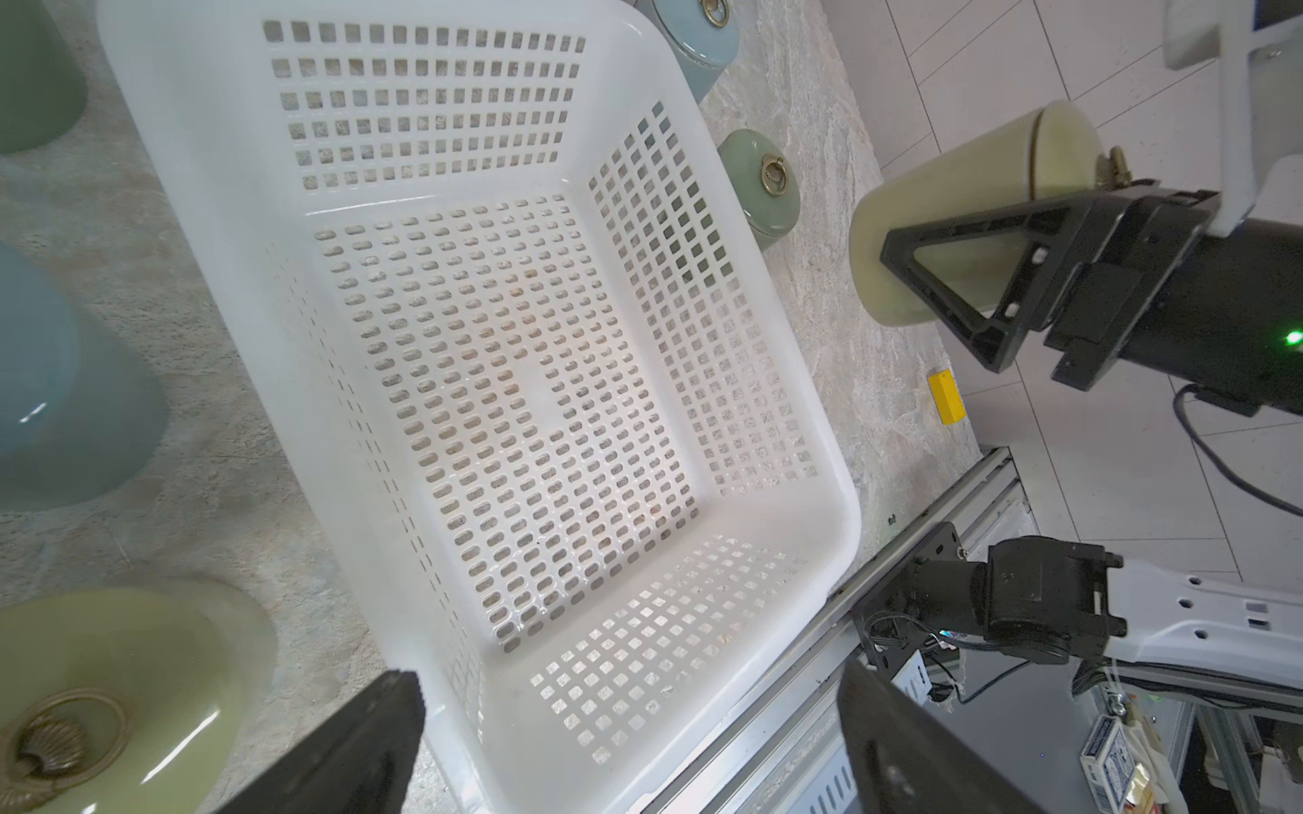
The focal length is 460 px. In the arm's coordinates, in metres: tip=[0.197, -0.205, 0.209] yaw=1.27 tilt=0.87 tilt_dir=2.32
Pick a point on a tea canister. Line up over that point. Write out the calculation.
Tea canister: pixel (951, 186)
Spot straight below the gripper: (462, 597)
Offset right in the image: about 0.177 m
Offset up in the image: about 0.184 m
Image right, in the arm's axes = (cos(yaw), sin(yaw)) = (cos(1.27), sin(1.27)) = (0.296, 0.955)
Image up, in the arm's axes = (-sin(yaw), cos(yaw)) = (-0.955, 0.296)
Move = offset right * image right + offset up * image up = 0.177 * (0.296, 0.955) + 0.184 * (-0.955, 0.296) = (-0.123, 0.223) m
New position = tip + move = (0.197, -0.205) + (-0.123, 0.223) = (0.074, 0.018) m
Distance to move = sqrt((-0.123)^2 + 0.223^2) = 0.255 m
Lined up before moving (within 0.02 m)? 0.255 >= 0.02, so no
